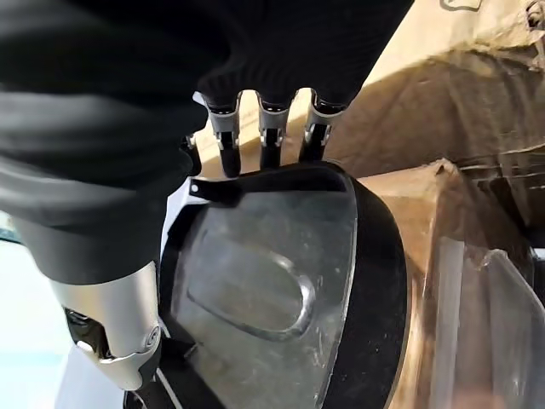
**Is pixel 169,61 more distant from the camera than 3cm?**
Yes.

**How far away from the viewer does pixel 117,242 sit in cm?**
6cm.

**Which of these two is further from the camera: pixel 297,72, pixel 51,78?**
Pixel 297,72.

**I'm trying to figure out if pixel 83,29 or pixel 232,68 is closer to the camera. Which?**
Pixel 83,29.

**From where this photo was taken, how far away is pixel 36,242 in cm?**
7cm.

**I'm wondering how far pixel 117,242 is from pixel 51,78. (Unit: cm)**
3cm.

